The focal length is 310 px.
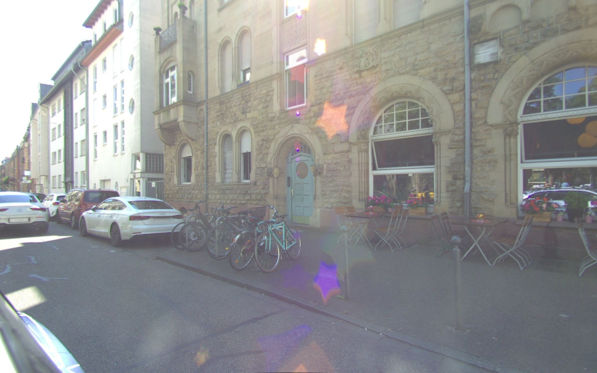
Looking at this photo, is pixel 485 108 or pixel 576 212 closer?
pixel 576 212

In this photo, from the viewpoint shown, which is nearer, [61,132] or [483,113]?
[483,113]

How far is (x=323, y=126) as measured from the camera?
31.2 feet

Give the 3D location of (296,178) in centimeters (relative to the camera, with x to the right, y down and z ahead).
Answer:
(10, -24, 1097)

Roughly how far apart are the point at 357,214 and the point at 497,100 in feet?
13.6

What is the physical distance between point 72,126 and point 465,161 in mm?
35511

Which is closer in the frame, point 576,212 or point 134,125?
point 576,212

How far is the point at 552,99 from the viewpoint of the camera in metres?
6.18

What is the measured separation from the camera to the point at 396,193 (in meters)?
9.62

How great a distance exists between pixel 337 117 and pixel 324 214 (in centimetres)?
287

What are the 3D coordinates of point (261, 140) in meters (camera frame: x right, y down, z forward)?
(-1.23, -1.65, 11.58)

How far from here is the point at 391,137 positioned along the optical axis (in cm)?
839

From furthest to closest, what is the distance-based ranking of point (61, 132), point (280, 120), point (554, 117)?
point (61, 132) > point (280, 120) > point (554, 117)

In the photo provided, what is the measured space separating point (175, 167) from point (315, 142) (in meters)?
9.41

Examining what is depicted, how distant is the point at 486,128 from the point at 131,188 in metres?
20.4

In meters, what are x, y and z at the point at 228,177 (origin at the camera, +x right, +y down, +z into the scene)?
(-2.79, -0.35, 13.28)

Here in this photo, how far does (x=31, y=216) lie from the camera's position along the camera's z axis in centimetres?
1042

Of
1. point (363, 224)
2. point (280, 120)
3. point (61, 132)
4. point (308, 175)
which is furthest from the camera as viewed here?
point (61, 132)

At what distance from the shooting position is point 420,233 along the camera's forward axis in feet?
24.6

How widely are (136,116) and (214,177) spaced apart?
9.69m

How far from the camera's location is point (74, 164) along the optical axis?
100ft

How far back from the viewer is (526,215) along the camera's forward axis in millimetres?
6400

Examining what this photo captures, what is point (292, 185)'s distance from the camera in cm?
1101
